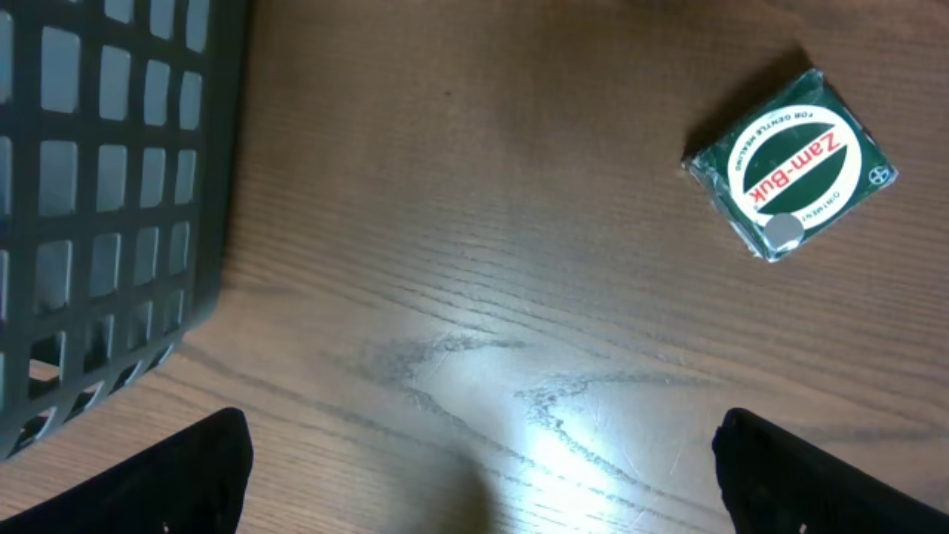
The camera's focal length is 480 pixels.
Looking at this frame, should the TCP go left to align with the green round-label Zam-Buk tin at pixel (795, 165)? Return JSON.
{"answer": false}
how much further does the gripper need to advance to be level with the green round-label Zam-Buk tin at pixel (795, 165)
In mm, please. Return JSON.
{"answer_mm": 143}
